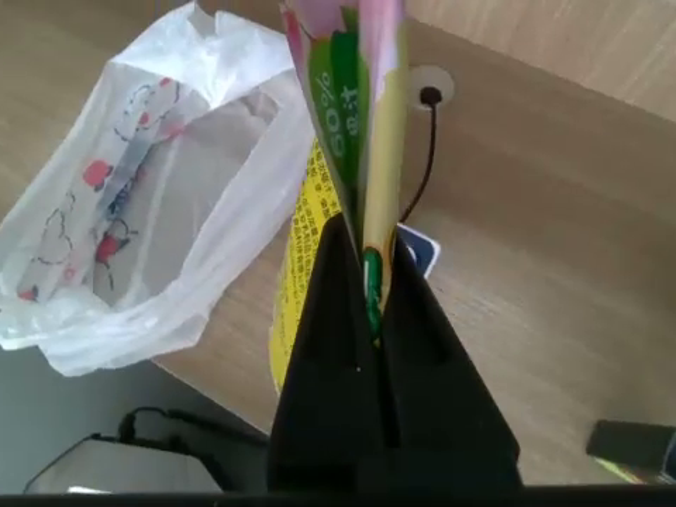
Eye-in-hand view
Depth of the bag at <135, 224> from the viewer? 47.5 cm
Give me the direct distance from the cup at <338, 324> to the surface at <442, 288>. cup not visible
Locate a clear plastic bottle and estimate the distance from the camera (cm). not in view
